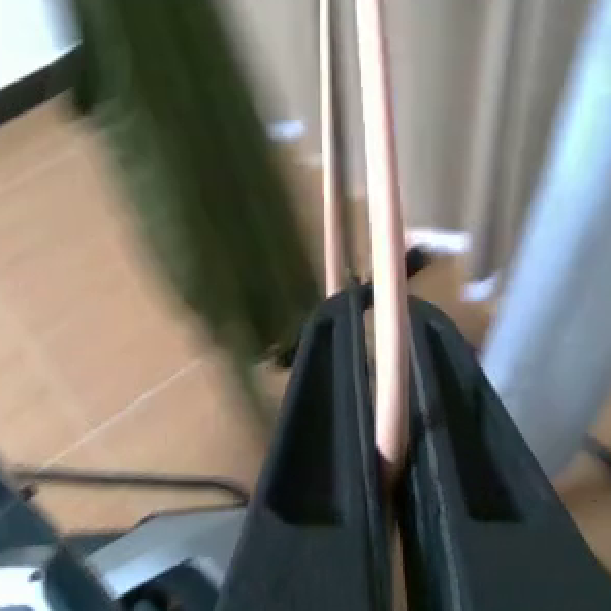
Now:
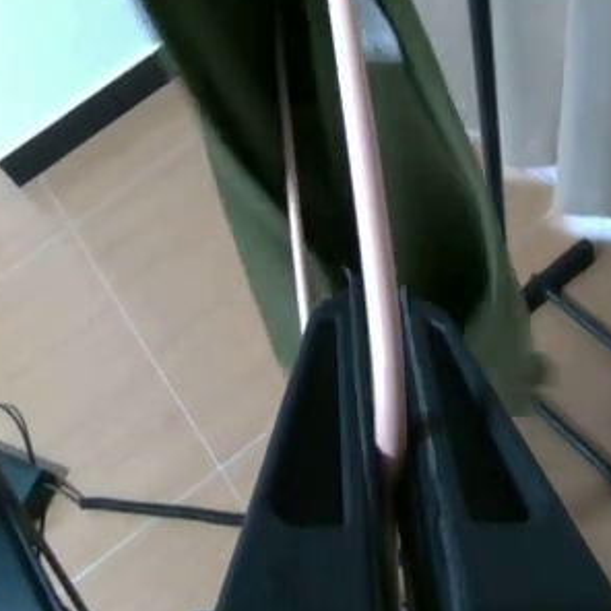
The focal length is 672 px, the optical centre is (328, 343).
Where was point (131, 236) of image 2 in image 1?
[8, 231]
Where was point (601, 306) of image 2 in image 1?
[433, 300]
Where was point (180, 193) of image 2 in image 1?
[61, 194]
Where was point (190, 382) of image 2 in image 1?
[62, 363]
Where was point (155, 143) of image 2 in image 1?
[38, 149]
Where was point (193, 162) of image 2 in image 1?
[74, 168]
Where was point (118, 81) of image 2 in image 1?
[4, 90]
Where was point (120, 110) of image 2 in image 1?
[3, 118]
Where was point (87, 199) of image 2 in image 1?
out of view
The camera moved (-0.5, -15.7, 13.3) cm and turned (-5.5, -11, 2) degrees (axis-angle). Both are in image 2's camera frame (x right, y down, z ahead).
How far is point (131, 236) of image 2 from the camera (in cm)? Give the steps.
In image 1: (8, 231)
Lens distortion: small
Without the rotation = (8, 231) rotated by (5.5, 11, -2) degrees = (146, 182)
Disparity in y = 182 − 236 = -54 px
Pixels from centre = 182 − 343 = -161 px
Depth = (focal length × move down − pixels from centre × move ahead) / disparity = (672 × (-15.7) − (-161) × 13.3) / (-54) = (-10550.4 − (-2141.3)) / (-54) = -8409.1 / (-54) = 155.7 cm
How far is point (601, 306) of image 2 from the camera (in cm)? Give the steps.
In image 1: (433, 300)
Lens distortion: small
Without the rotation = (433, 300) rotated by (5.5, 11, -2) degrees = (570, 224)
Disparity in y = 224 − 306 = -82 px
Pixels from centre = 224 − 343 = -119 px
Depth = (focal length × move down − pixels from centre × move ahead) / disparity = (672 × (-15.7) − (-119) × 13.3) / (-82) = (-10550.4 − (-1582.7)) / (-82) = -8967.7 / (-82) = 109.4 cm
